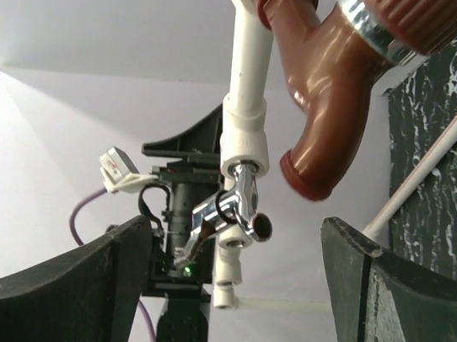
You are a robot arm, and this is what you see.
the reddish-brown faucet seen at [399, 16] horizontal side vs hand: right
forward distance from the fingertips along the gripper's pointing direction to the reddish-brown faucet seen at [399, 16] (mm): 8
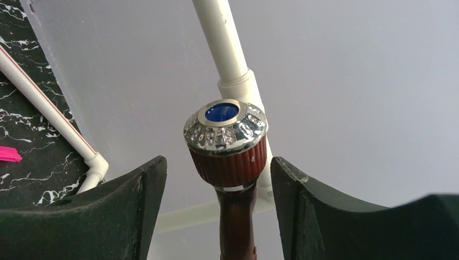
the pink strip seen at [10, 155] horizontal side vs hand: left
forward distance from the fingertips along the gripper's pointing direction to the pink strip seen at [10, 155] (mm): 118
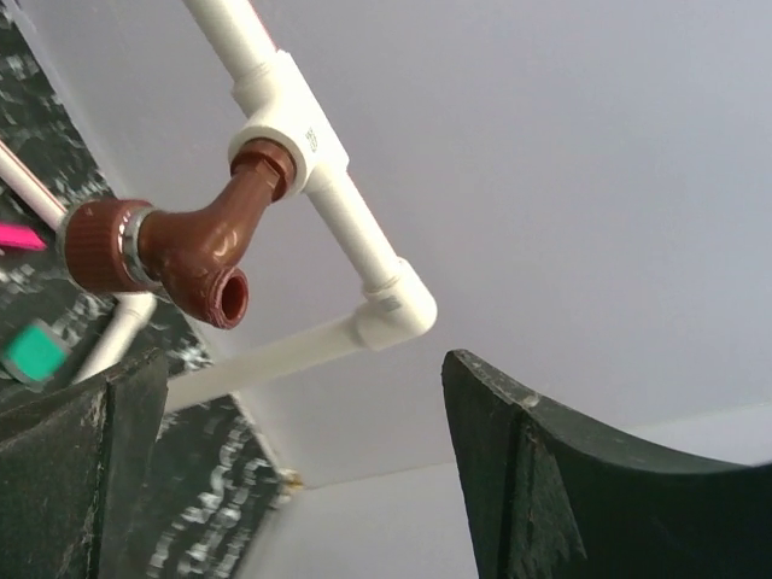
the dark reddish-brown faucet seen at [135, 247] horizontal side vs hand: left
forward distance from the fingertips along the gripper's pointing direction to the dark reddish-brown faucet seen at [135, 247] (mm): 54
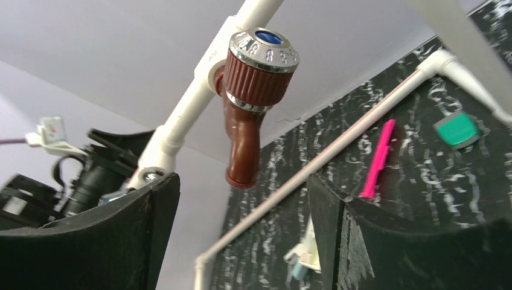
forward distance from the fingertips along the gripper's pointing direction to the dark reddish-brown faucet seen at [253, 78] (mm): 30
